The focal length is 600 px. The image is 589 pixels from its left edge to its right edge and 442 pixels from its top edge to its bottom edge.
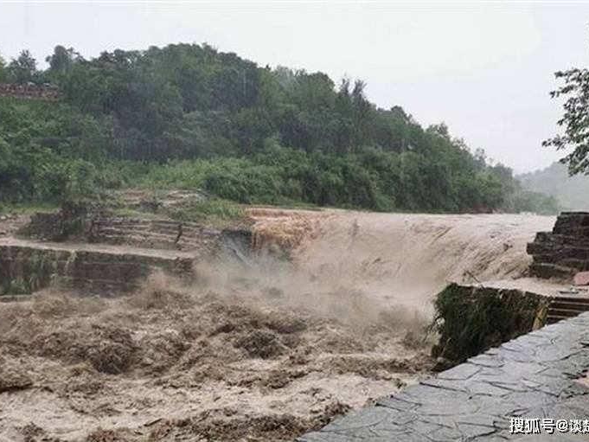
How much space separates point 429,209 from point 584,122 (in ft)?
55.0

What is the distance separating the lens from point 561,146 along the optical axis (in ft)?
33.4

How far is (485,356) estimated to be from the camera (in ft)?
12.4

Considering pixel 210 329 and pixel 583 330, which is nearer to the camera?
pixel 583 330

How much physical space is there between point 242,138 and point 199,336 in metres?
18.2

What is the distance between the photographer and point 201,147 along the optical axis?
25.1m

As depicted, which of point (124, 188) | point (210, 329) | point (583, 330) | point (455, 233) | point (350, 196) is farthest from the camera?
point (350, 196)

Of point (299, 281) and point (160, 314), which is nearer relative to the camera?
point (160, 314)

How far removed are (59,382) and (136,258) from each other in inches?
269

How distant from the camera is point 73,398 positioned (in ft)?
21.4

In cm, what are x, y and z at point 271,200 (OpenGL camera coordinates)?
(-84, 75, -2148)

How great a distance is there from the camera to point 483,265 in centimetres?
1071

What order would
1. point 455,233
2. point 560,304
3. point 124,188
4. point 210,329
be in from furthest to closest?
point 124,188, point 455,233, point 210,329, point 560,304

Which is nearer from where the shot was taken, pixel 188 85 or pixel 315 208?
pixel 315 208

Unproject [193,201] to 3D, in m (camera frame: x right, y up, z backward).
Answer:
(-3.00, 0.59, -17.75)

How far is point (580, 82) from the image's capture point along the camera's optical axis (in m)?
9.92

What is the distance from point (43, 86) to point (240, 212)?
1594cm

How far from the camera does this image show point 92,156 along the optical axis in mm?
22698

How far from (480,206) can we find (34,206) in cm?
1956

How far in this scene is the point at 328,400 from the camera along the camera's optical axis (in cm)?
606

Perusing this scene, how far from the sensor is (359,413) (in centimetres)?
280

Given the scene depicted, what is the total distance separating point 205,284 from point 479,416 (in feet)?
37.1

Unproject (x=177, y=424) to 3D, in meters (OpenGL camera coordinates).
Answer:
(-1.08, -1.88, -5.54)
